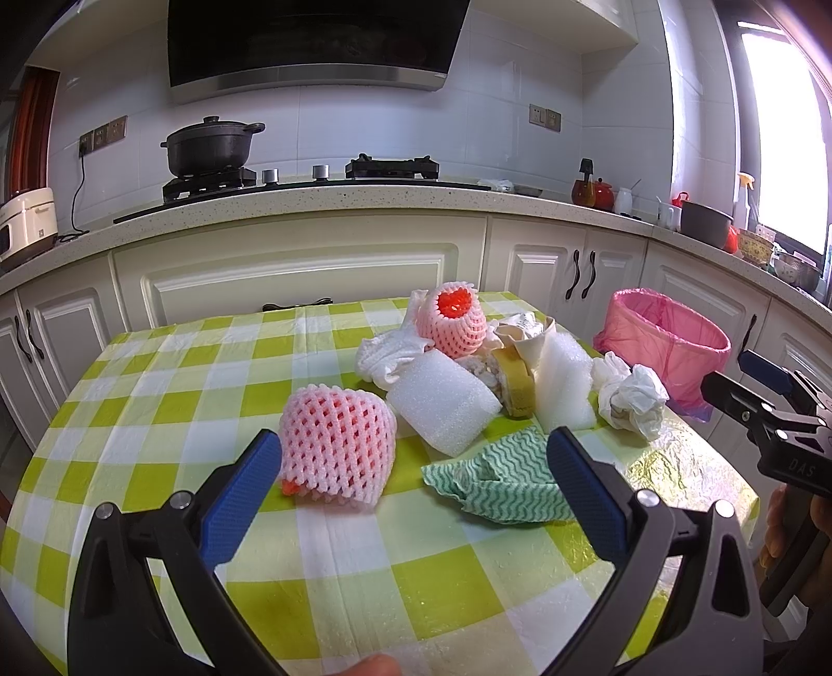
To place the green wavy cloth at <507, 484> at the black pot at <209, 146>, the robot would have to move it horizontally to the left in the image.
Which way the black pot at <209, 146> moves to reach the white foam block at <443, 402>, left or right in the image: right.
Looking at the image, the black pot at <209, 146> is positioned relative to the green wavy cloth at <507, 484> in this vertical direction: up.
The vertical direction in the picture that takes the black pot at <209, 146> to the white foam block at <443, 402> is down.
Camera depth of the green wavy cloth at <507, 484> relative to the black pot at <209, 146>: closer.
